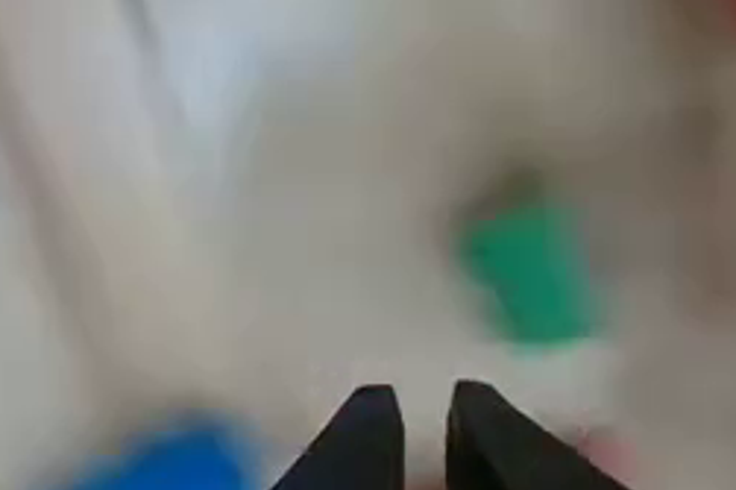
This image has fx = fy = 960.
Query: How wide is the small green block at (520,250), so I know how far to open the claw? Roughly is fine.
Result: 1 inch
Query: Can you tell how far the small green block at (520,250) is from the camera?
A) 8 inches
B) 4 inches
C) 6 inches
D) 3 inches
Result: A)
